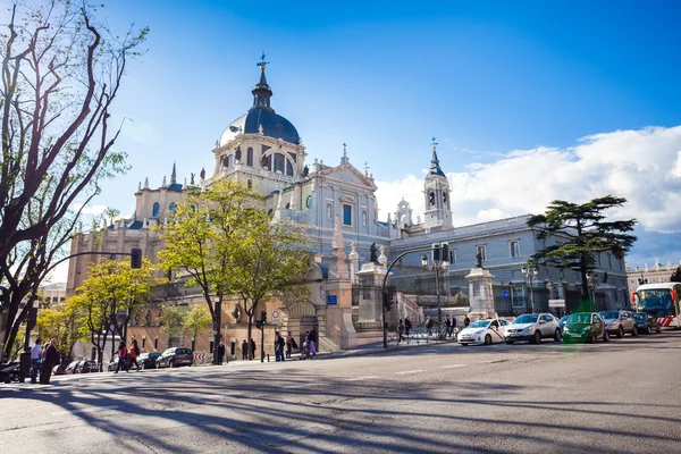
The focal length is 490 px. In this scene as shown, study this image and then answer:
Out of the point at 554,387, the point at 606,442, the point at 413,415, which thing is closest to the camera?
the point at 606,442

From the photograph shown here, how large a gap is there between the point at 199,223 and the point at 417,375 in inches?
740

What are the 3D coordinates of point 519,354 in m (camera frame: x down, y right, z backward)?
(4.18, 5.85, -15.97)

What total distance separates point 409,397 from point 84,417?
499 centimetres

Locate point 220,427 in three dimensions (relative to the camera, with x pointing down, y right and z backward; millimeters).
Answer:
(2517, -1505, -6133)

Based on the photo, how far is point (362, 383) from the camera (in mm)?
9820

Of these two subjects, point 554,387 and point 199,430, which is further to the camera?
point 554,387

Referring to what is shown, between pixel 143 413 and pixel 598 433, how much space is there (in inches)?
243

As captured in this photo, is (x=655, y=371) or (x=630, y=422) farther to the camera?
(x=655, y=371)

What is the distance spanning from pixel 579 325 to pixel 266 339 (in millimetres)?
16424

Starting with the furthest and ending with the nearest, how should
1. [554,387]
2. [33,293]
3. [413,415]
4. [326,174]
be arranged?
[326,174] > [33,293] > [554,387] > [413,415]

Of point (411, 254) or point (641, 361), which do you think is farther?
point (411, 254)

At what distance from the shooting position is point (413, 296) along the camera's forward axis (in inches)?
1439

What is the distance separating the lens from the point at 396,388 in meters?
8.95

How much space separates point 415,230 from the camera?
78.6 meters

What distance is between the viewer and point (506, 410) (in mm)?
6777

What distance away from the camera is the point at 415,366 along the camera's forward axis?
13.4 metres

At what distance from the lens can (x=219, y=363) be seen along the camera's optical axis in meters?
24.7

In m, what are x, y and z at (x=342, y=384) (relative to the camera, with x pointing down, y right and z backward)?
(3.16, 0.03, -9.80)

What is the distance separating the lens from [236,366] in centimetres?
2056

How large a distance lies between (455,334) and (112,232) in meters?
52.9

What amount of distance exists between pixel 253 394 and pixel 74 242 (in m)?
68.5

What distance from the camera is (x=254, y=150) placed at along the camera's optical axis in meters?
67.9
